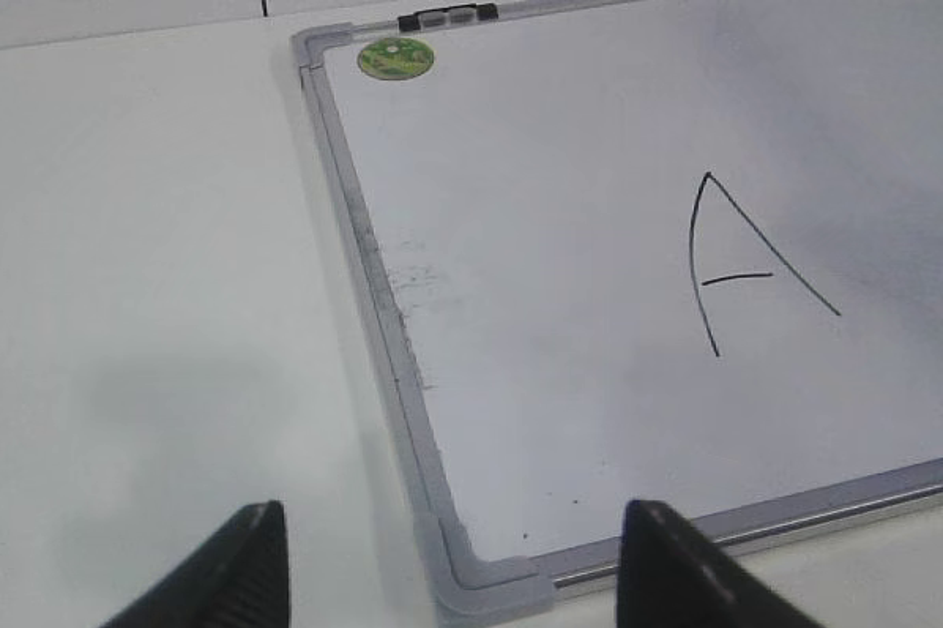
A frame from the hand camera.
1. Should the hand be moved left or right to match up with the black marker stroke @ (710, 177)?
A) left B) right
B
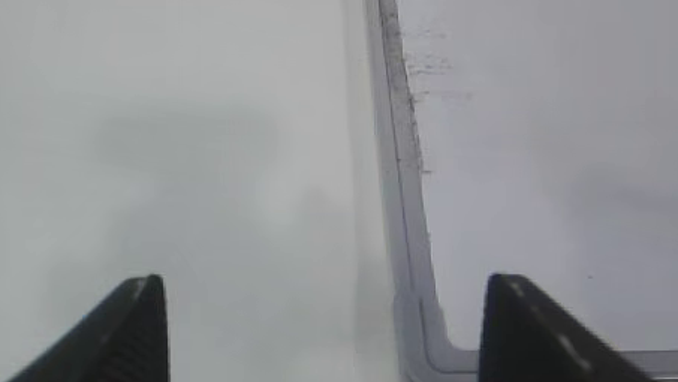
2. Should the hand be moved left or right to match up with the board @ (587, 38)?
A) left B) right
B
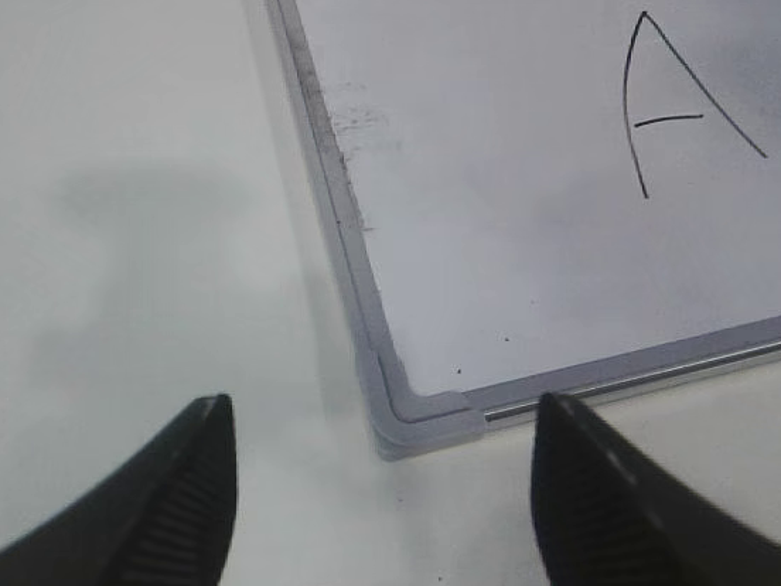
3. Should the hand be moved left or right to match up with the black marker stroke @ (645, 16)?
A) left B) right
B
